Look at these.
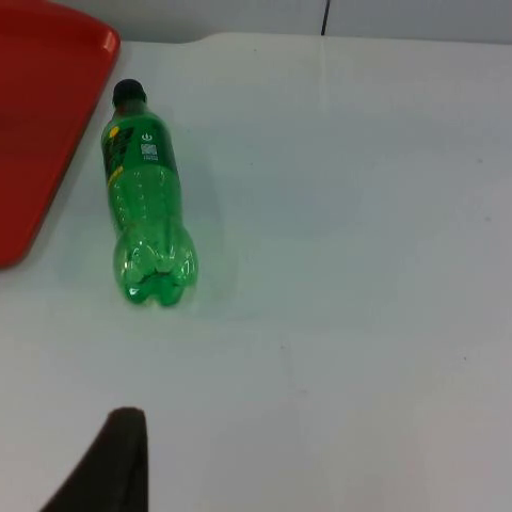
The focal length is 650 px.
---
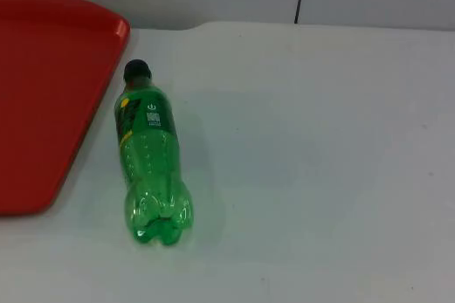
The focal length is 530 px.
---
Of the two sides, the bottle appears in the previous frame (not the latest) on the left.
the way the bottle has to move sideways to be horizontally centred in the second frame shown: right.
